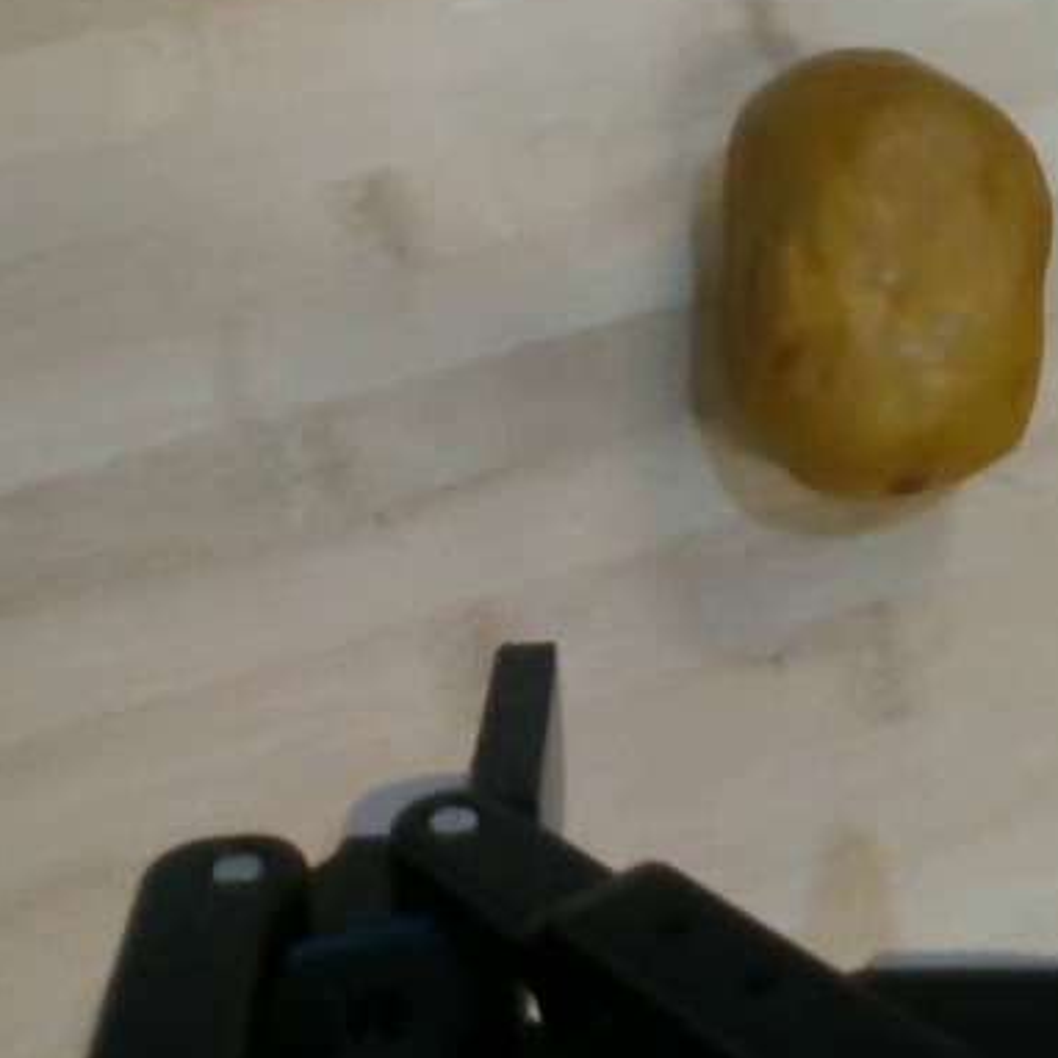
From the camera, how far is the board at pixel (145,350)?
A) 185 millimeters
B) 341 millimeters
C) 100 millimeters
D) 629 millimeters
B
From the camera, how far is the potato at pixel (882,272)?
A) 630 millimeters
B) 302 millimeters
B
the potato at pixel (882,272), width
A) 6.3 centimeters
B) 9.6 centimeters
A
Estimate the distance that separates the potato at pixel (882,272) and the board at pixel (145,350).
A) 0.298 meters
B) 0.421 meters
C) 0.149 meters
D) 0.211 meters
C
